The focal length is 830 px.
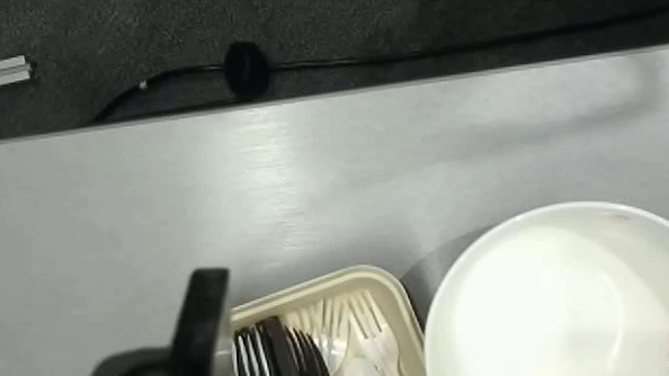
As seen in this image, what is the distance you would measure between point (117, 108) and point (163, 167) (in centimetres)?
85.7

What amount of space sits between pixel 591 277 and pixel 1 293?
1.360ft

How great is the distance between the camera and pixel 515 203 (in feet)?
1.80

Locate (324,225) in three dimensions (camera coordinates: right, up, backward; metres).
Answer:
(-0.007, -0.026, -0.564)

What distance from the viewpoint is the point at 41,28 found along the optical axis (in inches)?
53.99

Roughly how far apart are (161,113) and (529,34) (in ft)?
1.99

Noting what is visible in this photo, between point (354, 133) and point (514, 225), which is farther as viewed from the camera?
point (354, 133)

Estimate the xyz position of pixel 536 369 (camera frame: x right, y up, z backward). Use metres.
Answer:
(0.131, -0.119, -0.547)

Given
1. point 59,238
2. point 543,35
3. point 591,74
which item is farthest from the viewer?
point 543,35

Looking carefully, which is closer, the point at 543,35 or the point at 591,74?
the point at 591,74

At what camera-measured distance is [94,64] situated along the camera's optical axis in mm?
1373

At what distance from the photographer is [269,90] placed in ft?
4.43

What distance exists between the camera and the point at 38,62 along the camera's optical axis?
4.532 feet

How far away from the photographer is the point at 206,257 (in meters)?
0.58

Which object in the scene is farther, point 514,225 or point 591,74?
point 591,74

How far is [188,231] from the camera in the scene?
575 mm

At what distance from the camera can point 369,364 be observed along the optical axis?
56.2cm

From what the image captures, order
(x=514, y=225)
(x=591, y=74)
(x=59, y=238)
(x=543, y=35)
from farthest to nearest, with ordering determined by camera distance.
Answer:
1. (x=543, y=35)
2. (x=59, y=238)
3. (x=591, y=74)
4. (x=514, y=225)

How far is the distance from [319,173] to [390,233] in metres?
0.06

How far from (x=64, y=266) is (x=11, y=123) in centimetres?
90.9

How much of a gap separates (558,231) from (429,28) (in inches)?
32.86

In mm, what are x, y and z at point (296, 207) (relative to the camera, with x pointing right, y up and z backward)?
(-26, -13, -564)

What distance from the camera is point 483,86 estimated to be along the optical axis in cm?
53.8
